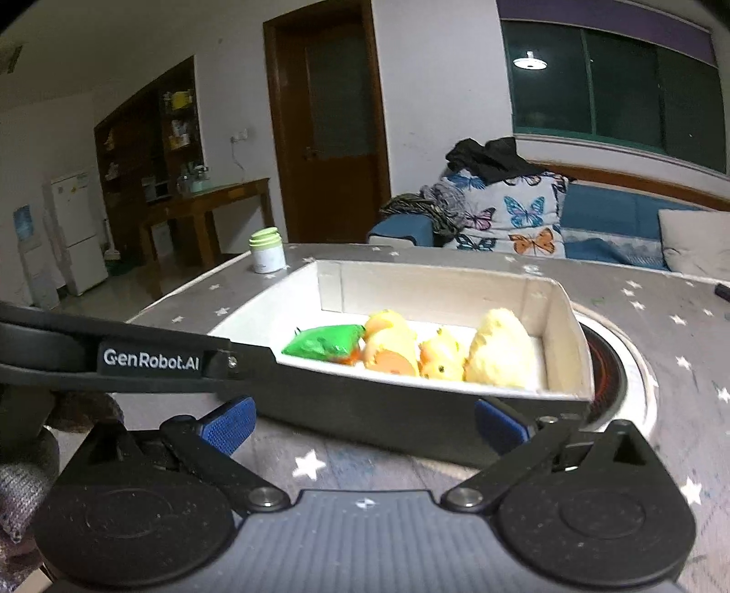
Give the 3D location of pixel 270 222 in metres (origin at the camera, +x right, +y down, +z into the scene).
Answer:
(-0.730, -0.708, 2.405)

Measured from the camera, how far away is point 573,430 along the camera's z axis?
0.262 feet

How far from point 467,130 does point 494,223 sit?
2.213 feet

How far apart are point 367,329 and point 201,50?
300.1 centimetres

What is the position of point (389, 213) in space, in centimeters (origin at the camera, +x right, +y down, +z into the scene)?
(11.1, -51.1, 162.0)

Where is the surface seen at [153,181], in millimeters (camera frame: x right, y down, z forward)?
(-2340, -1481, 2925)

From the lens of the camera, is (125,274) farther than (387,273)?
Yes

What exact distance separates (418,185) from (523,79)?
4.212 ft

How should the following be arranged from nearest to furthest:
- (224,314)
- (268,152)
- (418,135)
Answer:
(224,314) < (418,135) < (268,152)

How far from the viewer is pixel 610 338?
1.110 feet

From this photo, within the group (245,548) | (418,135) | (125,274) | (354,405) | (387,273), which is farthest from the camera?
(125,274)

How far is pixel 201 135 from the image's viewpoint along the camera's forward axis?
7.327ft

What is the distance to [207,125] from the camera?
2.175 m

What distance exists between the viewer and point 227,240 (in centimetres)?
263.4

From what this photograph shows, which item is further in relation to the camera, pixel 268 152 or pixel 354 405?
pixel 268 152

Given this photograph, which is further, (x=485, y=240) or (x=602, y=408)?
(x=485, y=240)

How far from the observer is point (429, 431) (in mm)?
200

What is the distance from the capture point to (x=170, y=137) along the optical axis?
2.308 m

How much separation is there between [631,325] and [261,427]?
0.462 m

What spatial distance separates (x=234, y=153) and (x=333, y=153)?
2.544ft

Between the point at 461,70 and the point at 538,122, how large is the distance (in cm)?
86.6

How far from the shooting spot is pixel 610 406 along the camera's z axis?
242 mm

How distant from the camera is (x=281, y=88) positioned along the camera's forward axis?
1.898 meters
